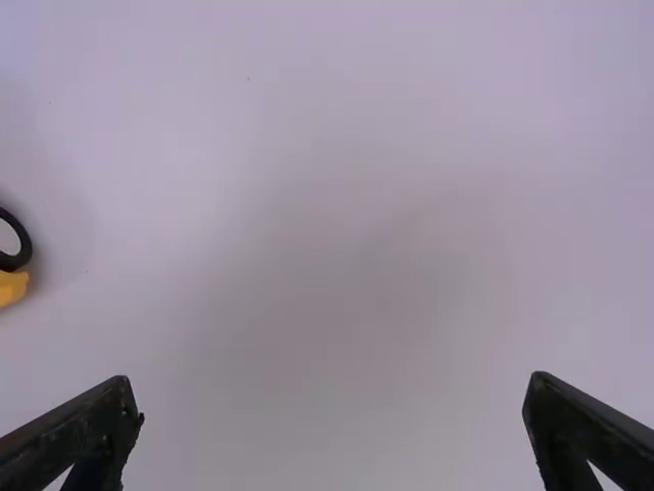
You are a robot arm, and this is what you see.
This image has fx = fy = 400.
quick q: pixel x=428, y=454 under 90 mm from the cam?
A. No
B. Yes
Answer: A
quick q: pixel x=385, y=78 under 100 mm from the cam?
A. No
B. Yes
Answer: A
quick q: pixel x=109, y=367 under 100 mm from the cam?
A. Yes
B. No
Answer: B
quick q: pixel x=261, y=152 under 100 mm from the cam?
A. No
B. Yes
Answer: A
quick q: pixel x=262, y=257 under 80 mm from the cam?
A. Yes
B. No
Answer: B
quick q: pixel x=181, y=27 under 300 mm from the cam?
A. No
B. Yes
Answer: B
